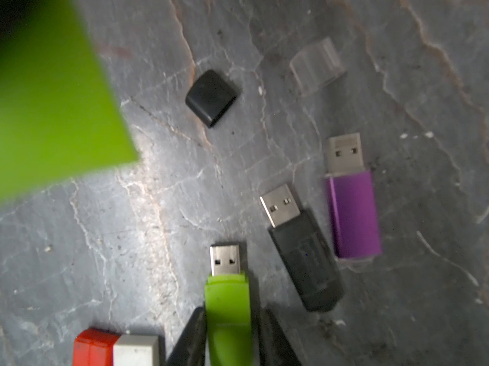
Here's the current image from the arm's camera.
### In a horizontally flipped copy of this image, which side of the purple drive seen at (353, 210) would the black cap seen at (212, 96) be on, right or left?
right

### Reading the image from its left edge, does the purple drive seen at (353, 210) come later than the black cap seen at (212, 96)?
yes

